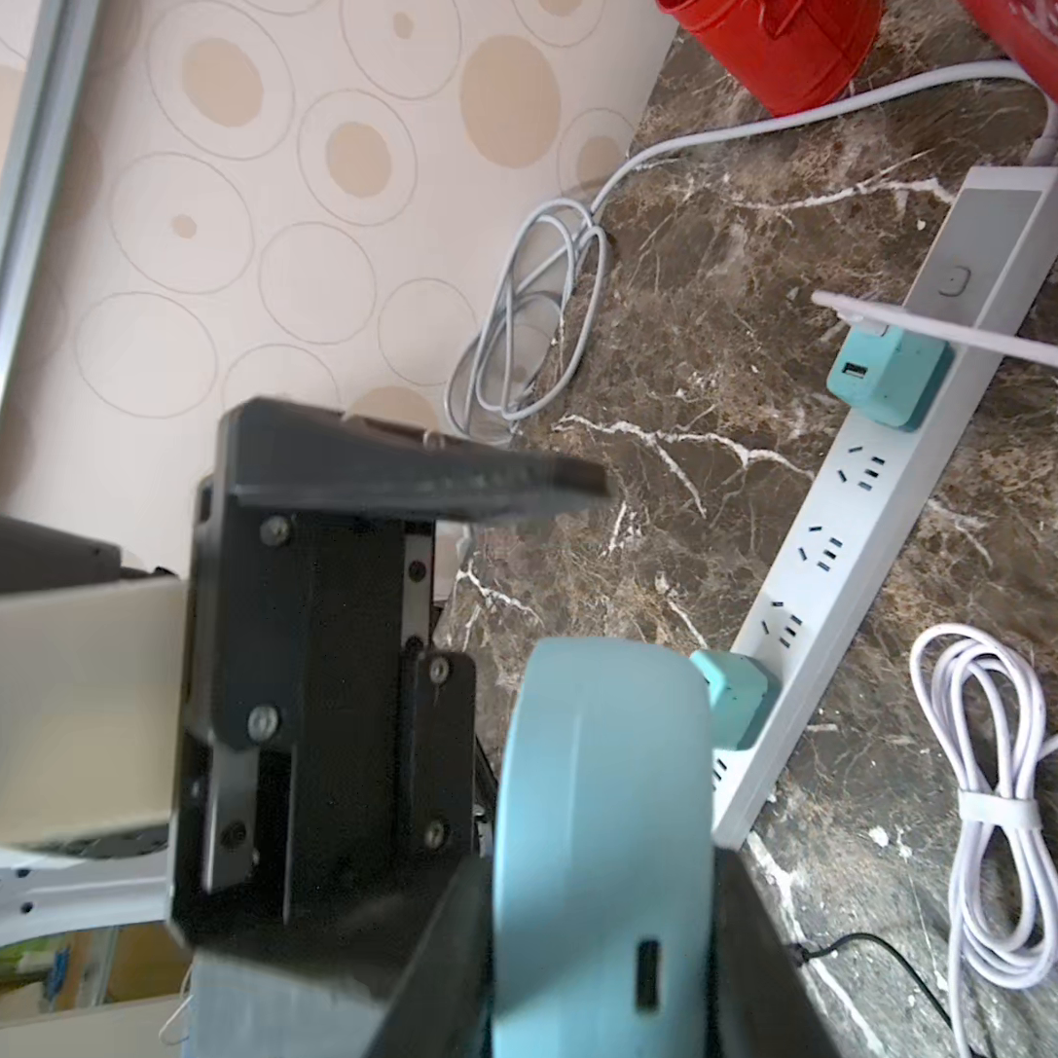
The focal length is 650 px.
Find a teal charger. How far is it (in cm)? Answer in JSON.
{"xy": [891, 367], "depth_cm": 27.6}
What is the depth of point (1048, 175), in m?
0.28
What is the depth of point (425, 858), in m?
0.17
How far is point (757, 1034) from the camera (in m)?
0.06
